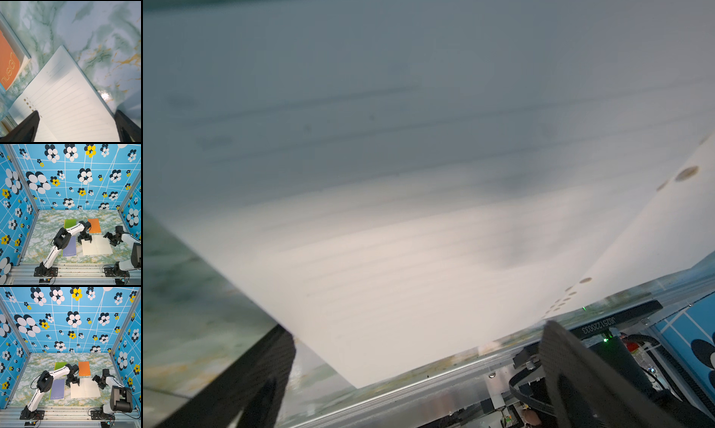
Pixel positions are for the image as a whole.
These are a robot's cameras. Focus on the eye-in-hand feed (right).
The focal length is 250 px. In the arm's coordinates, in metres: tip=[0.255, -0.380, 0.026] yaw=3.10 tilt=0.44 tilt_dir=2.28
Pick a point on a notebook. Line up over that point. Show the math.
Notebook: pixel (390, 175)
Spot straight below the gripper: (403, 306)
Offset right in the picture ≈ -0.001 m
Offset up in the picture ≈ 0.065 m
Picture right, in the arm's axes = (cos(yaw), sin(yaw)) = (cos(3.10), sin(3.10)) = (-0.999, 0.042)
Picture up, in the arm's axes = (-sin(yaw), cos(yaw)) = (-0.042, -0.999)
Move = offset right × picture right + offset up × picture up = -0.001 × (-0.999, 0.042) + 0.065 × (-0.042, -0.999) = (-0.002, -0.065) m
Target = tip + move = (0.255, -0.380) + (-0.002, -0.065) = (0.253, -0.445) m
Distance to move = √((-0.002)² + (-0.065)²) = 0.065 m
Lined up before the move (within 0.02 m)? 0.065 ≥ 0.02, so no
